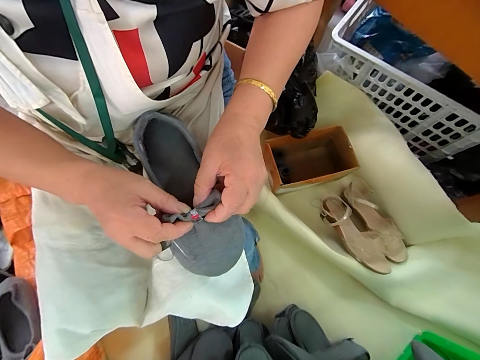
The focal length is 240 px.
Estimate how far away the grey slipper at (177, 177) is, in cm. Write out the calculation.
Edge pixels: (137, 119), (230, 270)
Physical size across the view ≈ 22.4 cm
Apparent size = √((230 − 137)² + (270 − 119)²) = 177 px
Distance from the camera = focal length × physical size ÷ apparent size = 240 × 22.4 ÷ 177 = 30.4 cm
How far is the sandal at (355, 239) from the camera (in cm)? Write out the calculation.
Edge pixels: (321, 201), (390, 272)
Physical size across the view ≈ 28.1 cm
Apparent size = √((390 − 321)² + (272 − 201)²) = 99 px
Distance from the camera = focal length × physical size ÷ apparent size = 240 × 28.1 ÷ 99 = 68.1 cm
